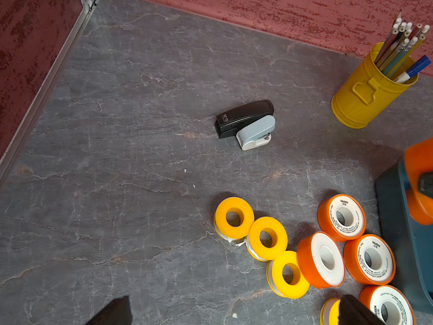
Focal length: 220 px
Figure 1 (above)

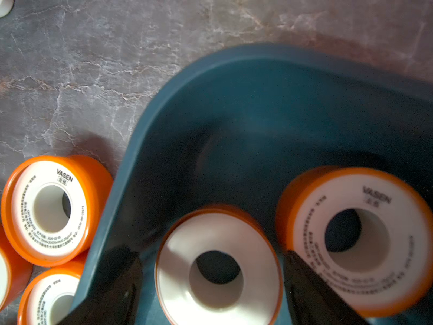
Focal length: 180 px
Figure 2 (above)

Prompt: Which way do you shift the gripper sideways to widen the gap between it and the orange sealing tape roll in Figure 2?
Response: right

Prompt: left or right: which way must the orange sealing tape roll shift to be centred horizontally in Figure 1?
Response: left

